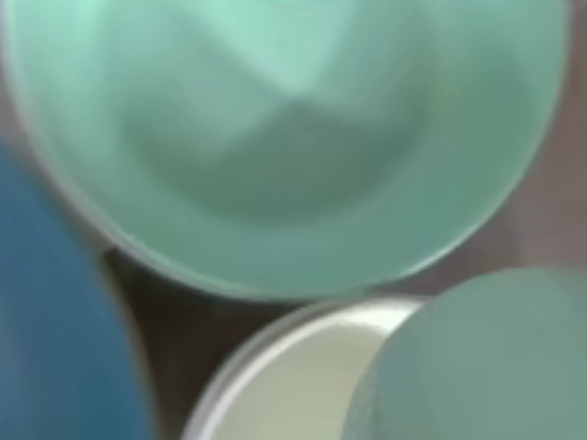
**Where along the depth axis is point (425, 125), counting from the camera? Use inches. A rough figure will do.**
10 in

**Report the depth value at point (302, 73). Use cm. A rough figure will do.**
27 cm

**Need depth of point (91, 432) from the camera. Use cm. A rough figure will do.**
22 cm

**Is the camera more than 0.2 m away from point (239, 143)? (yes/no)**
yes

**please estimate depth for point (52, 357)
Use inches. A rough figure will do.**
9 in

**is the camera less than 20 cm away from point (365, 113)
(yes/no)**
no

